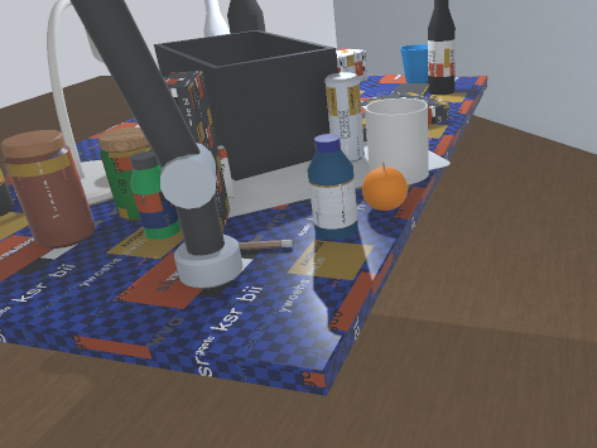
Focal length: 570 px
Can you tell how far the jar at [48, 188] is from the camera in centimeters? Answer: 73.9
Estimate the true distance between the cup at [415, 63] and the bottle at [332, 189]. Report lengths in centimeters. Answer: 79.6
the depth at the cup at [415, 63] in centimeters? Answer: 135.7
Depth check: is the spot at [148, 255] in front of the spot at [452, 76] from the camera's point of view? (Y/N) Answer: Y
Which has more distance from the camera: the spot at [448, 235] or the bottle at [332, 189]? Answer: spot at [448, 235]
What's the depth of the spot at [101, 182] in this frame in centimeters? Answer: 92.7
